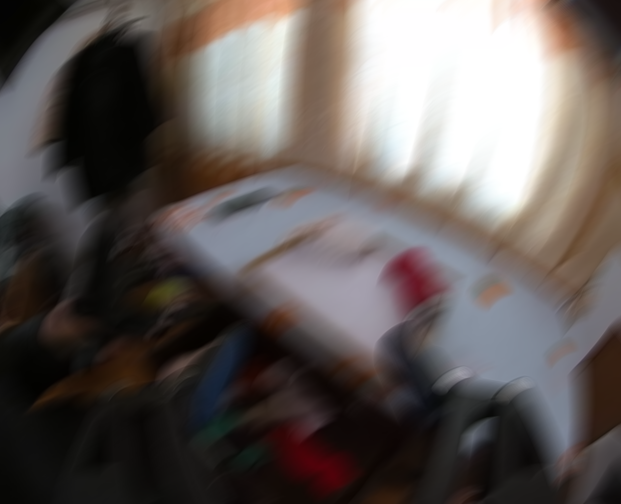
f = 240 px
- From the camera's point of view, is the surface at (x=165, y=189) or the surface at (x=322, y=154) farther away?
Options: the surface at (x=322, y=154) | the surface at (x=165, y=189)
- the surface at (x=165, y=189)
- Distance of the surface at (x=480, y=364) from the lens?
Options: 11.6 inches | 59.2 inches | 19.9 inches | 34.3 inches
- 11.6 inches
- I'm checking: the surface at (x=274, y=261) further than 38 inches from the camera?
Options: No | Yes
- No
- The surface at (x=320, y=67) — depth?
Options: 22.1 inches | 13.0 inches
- 22.1 inches
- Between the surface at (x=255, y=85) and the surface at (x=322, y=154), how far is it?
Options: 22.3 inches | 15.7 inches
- 15.7 inches
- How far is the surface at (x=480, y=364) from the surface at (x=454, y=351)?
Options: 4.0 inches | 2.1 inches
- 2.1 inches
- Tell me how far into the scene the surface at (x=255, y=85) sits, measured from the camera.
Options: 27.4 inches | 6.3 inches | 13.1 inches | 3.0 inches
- 27.4 inches
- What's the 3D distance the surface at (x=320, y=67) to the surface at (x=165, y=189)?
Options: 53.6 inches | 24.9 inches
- 53.6 inches
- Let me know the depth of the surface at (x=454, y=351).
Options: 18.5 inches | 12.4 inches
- 12.4 inches
